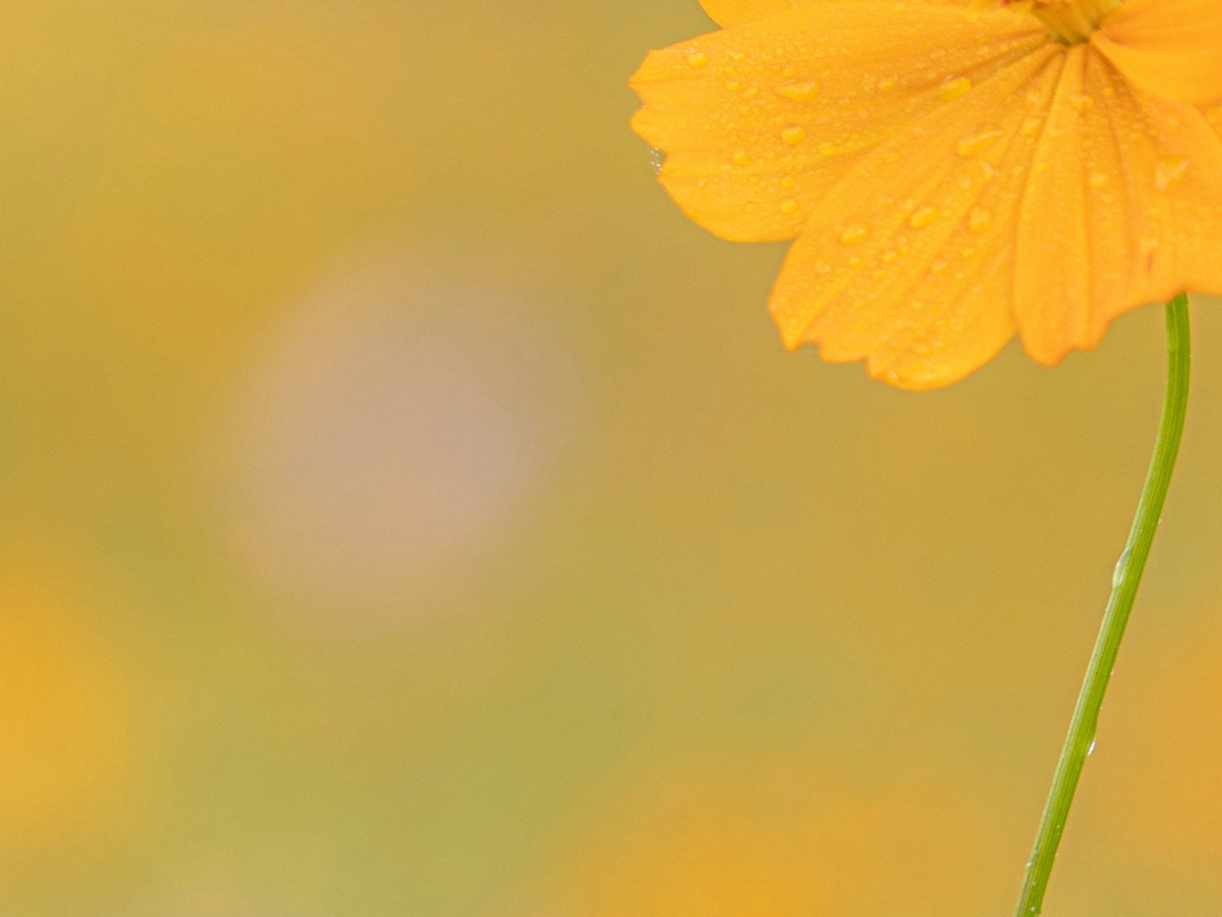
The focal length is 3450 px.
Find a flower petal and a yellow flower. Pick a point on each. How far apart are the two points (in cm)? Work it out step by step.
Flower petal: at (805, 100), depth ≈ 22.2 cm
Yellow flower: at (1073, 0), depth ≈ 22.3 cm
Offset across the image ≈ 1.9 cm
Depth offset = 22.3 - 22.2 = 0.1 cm
Straight-line distance = sqrt(offset across the image^2 + depth offset^2) = sqrt(1.9^2 + 0.1^2) = 1.9 cm
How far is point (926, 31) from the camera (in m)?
0.224
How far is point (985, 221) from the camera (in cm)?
21.6
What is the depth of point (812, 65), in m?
0.222
